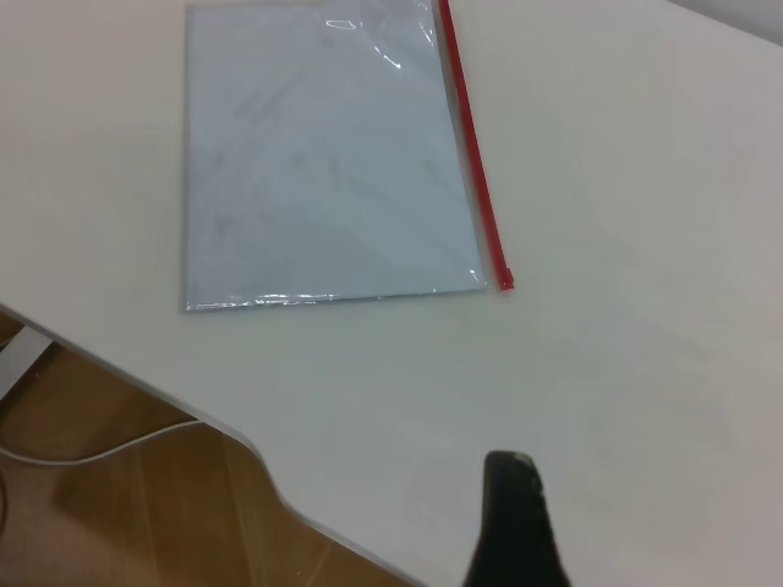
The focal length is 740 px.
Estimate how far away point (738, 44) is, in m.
0.694
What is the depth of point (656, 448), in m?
0.494
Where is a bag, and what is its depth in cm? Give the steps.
Location: (319, 160)
Edge pixels: (185, 159), (474, 142)
Size in pixels = sqrt((474 - 185)**2 + (159 - 142)**2) = 289 px
True size ~ 23.3 cm
Depth = focal length * true size / size in pixels = 740 * 23.3 / 289 = 59.7 cm
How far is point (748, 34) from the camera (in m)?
0.702
